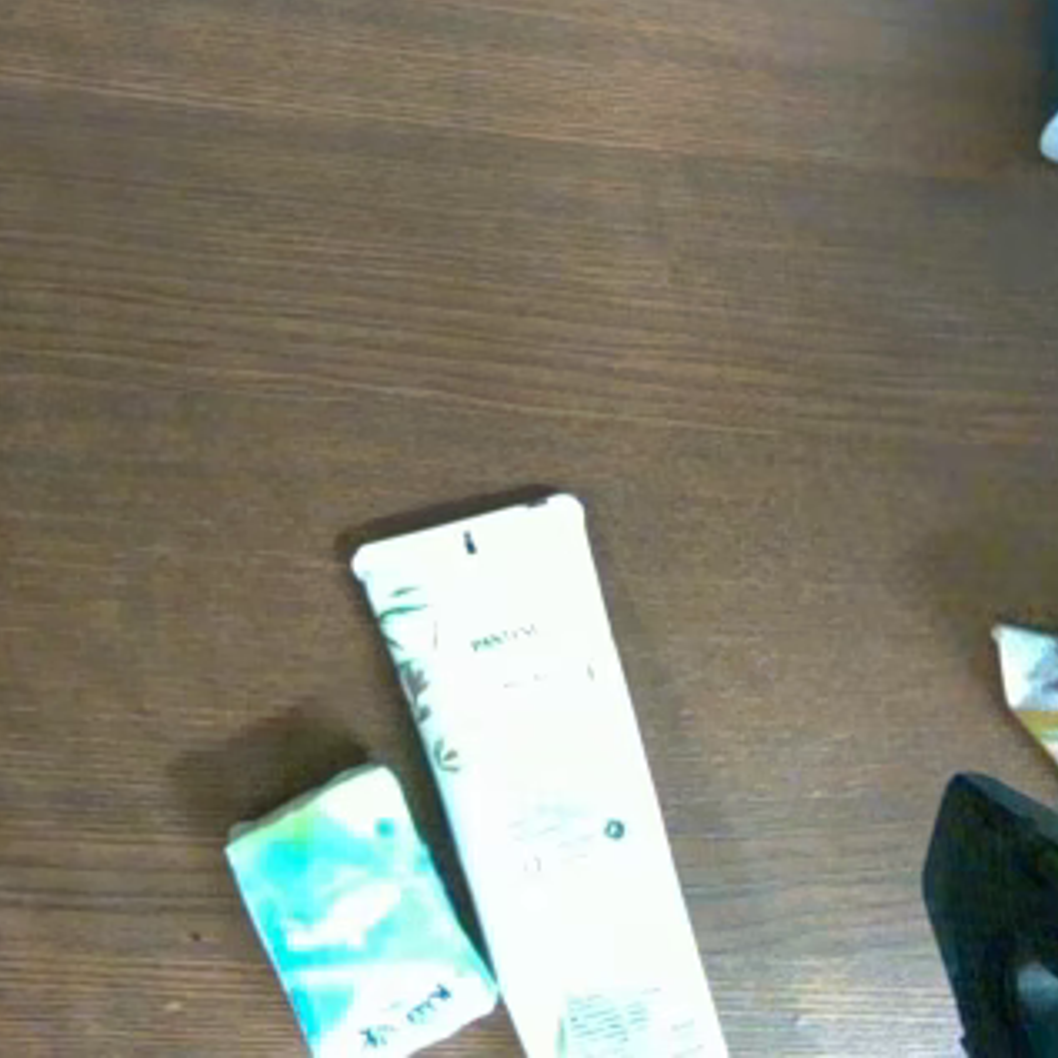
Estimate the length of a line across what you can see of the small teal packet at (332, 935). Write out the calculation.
True size ≈ 5.1 cm
Opposite edges: (274, 963), (440, 884)
Size in the image = sqrt((440 - 274)^2 + (963 - 884)^2) = 184 px
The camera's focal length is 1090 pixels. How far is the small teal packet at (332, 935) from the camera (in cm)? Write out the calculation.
Distance = focal length * true size / size in the image = 1090 * 5.1 / 184 = 30.2 cm
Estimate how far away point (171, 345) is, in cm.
36.7
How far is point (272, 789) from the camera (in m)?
0.337
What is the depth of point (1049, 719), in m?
0.350
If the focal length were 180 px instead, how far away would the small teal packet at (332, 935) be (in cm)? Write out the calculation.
Distance = focal length * true size / size in the image = 180 * 5.1 / 184 = 5.0 cm
